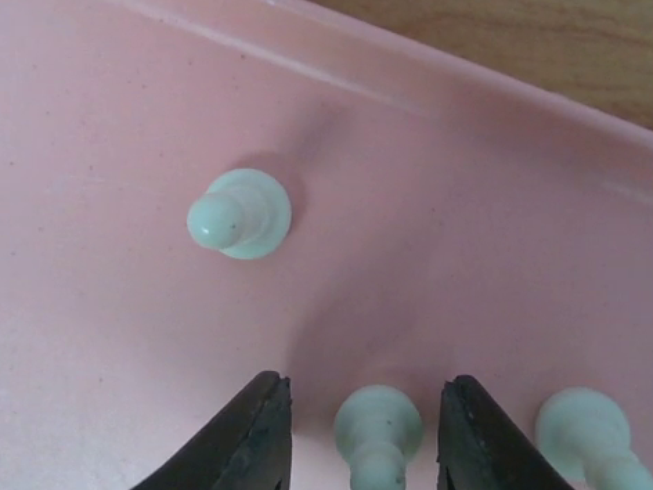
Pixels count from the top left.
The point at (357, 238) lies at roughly 3.9 inches from the camera.
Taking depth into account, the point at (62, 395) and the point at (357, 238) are 2.5 inches apart.
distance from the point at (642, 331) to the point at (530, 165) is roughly 1.4 inches
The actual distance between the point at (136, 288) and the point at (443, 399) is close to 2.3 inches.
